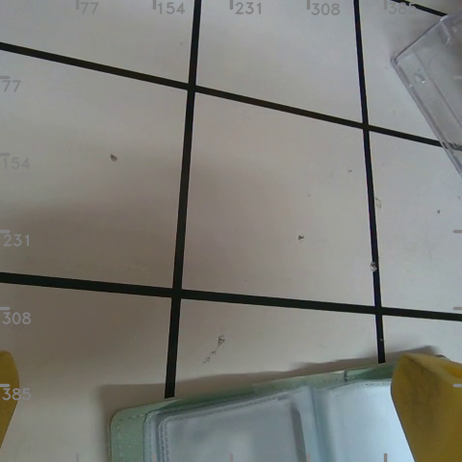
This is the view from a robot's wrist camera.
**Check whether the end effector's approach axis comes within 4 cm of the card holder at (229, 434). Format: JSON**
{"estimate": false}

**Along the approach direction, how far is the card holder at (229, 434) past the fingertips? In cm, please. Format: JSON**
{"estimate_cm": 3.0}

